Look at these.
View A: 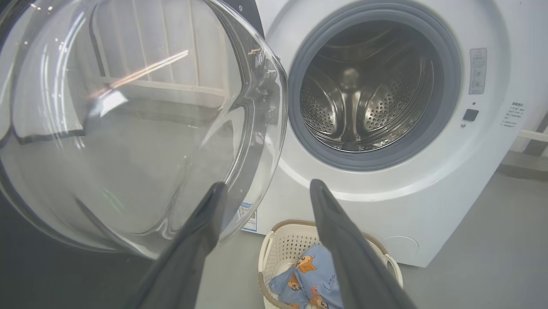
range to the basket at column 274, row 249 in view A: 548 millimeters
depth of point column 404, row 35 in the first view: 357 millimeters
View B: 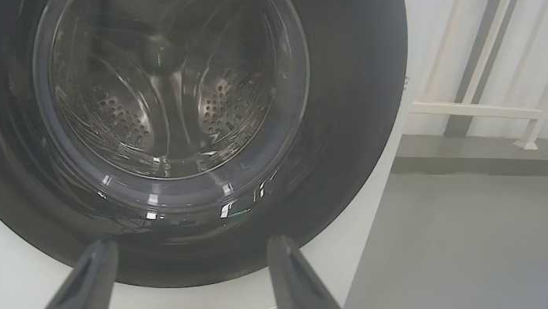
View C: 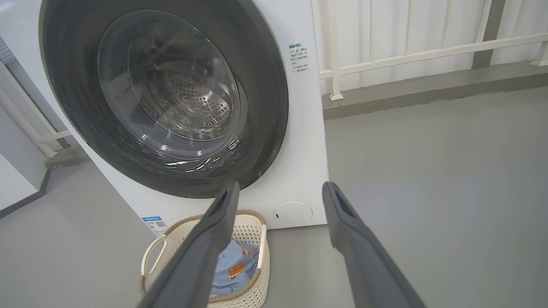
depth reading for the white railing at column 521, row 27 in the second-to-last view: 1519 millimeters
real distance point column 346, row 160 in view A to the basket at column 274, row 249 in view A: 292 millimeters
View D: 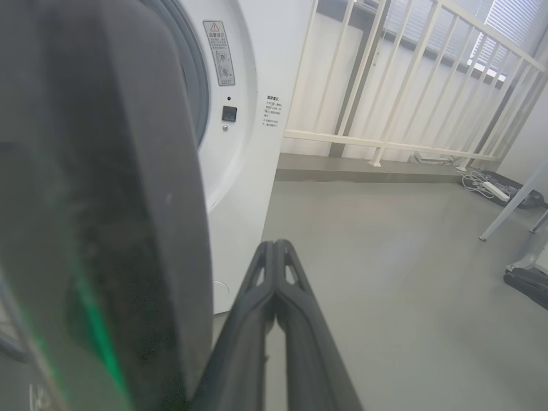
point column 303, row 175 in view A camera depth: 538 millimeters
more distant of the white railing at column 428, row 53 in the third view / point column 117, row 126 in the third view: The white railing at column 428, row 53 in the third view
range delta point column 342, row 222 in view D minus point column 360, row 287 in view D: 302 millimeters
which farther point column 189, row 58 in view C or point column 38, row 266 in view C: Point column 38, row 266 in view C
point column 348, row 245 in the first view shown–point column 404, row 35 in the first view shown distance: 417 millimeters
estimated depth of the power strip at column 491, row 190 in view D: 1542 millimeters
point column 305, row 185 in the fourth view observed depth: 1338 millimeters
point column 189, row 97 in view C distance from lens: 486 millimeters
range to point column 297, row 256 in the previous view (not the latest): 573 millimeters
